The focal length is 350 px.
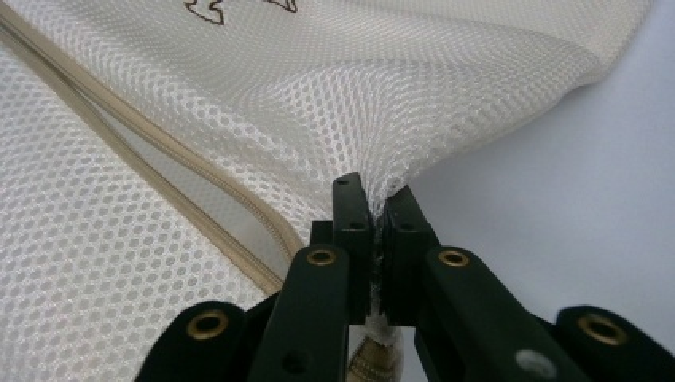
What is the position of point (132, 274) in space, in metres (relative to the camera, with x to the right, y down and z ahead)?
(-0.065, 0.027, 0.110)

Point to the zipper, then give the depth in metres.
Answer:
(185, 204), 0.126 metres

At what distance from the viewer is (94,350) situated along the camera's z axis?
0.10 metres

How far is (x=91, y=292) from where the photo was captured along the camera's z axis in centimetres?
10.6

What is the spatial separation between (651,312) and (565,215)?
50 mm

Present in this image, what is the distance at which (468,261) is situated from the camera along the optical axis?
0.07 meters

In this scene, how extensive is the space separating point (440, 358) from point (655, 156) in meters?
0.19

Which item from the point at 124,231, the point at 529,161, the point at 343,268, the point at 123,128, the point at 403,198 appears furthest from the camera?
the point at 529,161

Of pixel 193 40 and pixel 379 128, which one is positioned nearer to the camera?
pixel 379 128

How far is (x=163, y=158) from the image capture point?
0.14 m

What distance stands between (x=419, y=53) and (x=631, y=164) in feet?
0.41

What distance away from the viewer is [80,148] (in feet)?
0.46

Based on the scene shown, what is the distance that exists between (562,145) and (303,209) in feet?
0.52

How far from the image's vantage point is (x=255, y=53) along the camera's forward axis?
201mm

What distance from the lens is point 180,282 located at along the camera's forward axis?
0.11 metres

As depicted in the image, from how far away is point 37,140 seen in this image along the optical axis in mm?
142

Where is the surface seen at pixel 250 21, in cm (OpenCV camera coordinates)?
(-5.5, -10.7, 21.9)

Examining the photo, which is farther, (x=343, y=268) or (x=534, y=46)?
(x=534, y=46)
